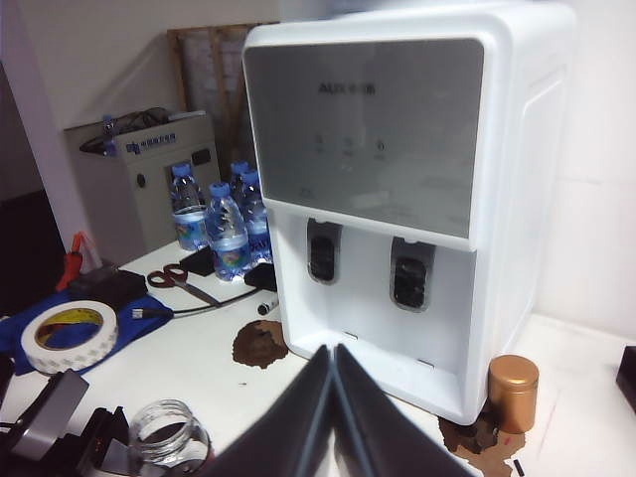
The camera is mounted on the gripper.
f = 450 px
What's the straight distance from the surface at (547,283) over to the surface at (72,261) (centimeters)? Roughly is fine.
217 centimeters

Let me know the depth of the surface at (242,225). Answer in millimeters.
That's 755 millimeters.

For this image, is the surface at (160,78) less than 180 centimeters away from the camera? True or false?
False

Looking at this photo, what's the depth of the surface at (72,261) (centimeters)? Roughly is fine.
Roughly 218 centimeters from the viewpoint.

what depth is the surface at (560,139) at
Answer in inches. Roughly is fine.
The depth is 21 inches.

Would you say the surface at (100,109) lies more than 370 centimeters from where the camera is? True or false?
False

